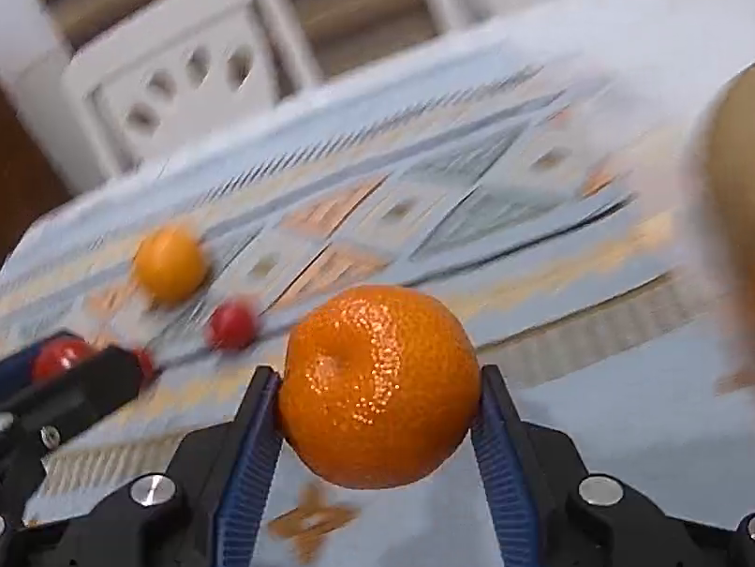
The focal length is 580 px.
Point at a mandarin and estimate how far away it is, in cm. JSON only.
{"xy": [377, 385], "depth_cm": 10.6}
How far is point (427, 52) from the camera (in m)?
0.619
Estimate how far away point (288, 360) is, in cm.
11.9
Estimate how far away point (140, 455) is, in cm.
30.1
